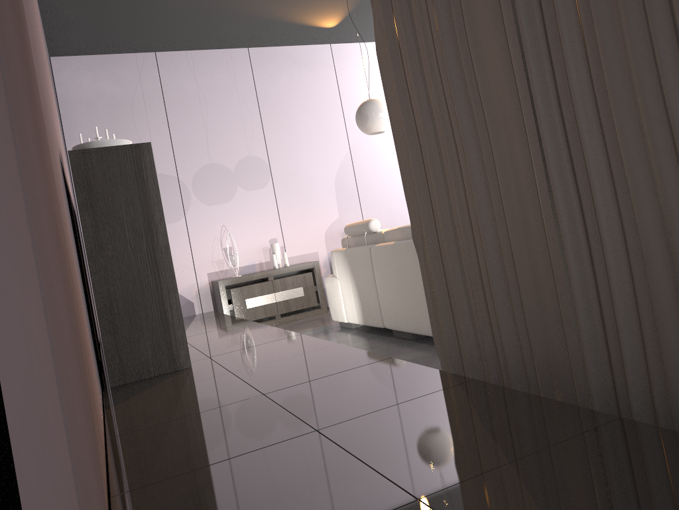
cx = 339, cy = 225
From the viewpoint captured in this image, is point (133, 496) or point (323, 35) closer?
point (133, 496)

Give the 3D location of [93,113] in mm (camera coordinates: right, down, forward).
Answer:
(-2440, -1118, 5834)

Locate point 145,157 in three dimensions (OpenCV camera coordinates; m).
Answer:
(-0.91, -0.32, 2.75)

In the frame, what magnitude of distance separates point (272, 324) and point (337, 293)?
1.30m

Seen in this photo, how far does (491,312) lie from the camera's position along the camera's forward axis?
1817 millimetres

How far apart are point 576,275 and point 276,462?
86 cm

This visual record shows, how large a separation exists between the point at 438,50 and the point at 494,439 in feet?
3.84

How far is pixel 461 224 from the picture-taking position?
6.18ft

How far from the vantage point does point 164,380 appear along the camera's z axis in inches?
101

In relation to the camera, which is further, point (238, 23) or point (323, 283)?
point (323, 283)

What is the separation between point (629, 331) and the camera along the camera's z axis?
4.47ft

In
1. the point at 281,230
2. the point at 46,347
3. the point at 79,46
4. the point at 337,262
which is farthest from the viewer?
the point at 281,230

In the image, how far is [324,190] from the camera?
6709 millimetres

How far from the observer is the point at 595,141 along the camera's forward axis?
1379 mm

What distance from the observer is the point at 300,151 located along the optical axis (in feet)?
21.8

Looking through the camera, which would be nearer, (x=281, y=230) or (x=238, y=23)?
(x=238, y=23)

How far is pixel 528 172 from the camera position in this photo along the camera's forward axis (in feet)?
5.23

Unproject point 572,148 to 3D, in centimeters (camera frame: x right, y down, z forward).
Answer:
(57, -19, 144)

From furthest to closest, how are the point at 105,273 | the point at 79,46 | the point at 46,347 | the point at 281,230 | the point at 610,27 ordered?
the point at 281,230
the point at 79,46
the point at 105,273
the point at 610,27
the point at 46,347

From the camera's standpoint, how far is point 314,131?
265 inches

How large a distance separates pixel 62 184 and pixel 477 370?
169 cm

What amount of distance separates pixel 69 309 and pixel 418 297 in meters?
2.73

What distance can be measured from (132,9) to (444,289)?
165 inches
